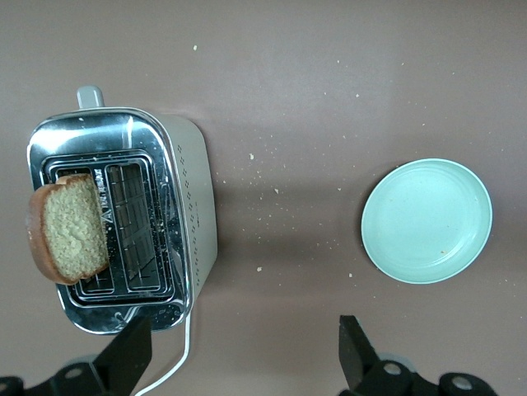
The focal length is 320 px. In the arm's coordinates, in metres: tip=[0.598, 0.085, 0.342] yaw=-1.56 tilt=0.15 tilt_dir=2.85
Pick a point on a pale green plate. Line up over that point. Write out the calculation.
Pale green plate: at (426, 222)
Where the gripper would land: (269, 190)
Error right in the picture ≈ 0.249 m
Error up in the picture ≈ -0.054 m
Picture right, in the arm's axes = (cos(yaw), sin(yaw)) = (cos(-1.56), sin(-1.56)) = (0.011, -1.000)
Picture up, in the arm's axes = (-sin(yaw), cos(yaw)) = (1.000, 0.011)
Move = error right * picture right + error up * picture up = 0.249 * (0.011, -1.000) + (-0.054) * (1.000, 0.011) = (-0.051, -0.250) m
Goal = tip + move = (0.598, 0.085) + (-0.051, -0.250) = (0.547, -0.165) m
Length of the move = sqrt((-0.051)^2 + (-0.250)^2) = 0.255 m
Lined up already (within 0.02 m)? 0.255 >= 0.02, so no
